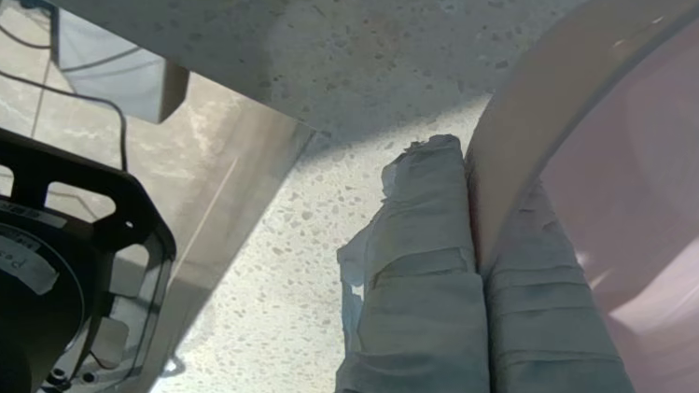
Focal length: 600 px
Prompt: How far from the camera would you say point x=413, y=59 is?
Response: 210 mm from the camera.

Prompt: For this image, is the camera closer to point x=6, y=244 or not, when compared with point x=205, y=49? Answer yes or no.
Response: No.

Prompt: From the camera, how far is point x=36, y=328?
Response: About 276 mm from the camera.

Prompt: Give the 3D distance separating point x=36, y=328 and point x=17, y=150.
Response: 93 mm or so.

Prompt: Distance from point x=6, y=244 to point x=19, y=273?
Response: Just about 18 mm.

